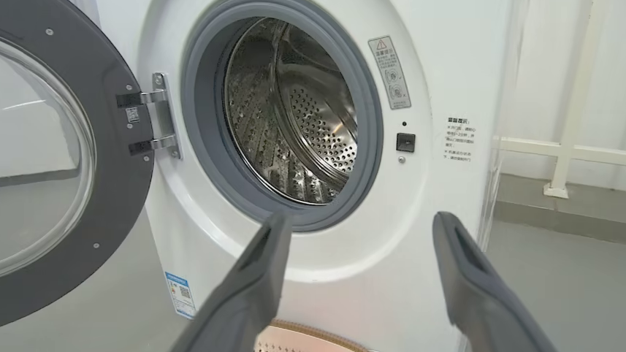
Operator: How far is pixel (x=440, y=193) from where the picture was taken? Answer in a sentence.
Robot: It's 15.1 in away.
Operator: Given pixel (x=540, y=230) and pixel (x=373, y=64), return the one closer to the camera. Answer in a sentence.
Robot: It looks like pixel (x=373, y=64) is nearer.
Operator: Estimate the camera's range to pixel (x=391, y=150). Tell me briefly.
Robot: Maybe 16.3 in.
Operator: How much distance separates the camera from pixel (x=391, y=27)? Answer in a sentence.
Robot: I'd estimate 14.1 in.
